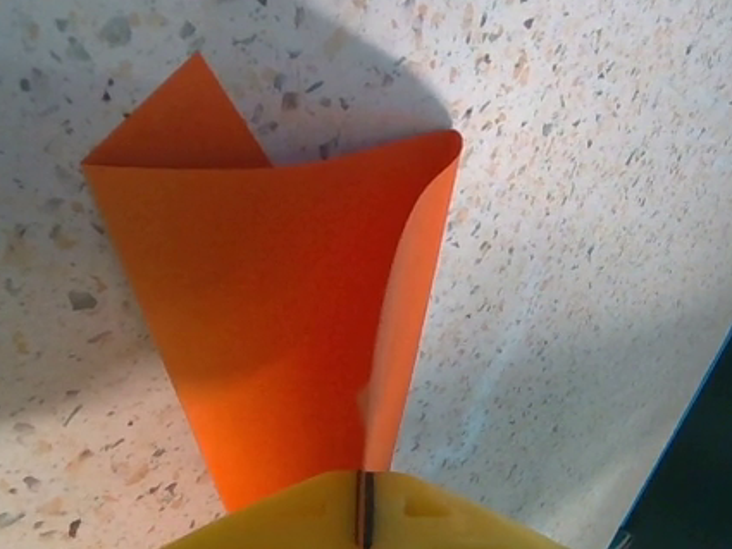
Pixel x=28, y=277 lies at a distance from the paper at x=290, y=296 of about 0.043 m.
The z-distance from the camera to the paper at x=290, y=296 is 0.113 m.
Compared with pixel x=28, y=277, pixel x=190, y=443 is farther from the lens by 0.037 m.
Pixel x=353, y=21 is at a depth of 0.100 m.
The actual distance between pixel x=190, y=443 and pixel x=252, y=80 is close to 0.064 m.
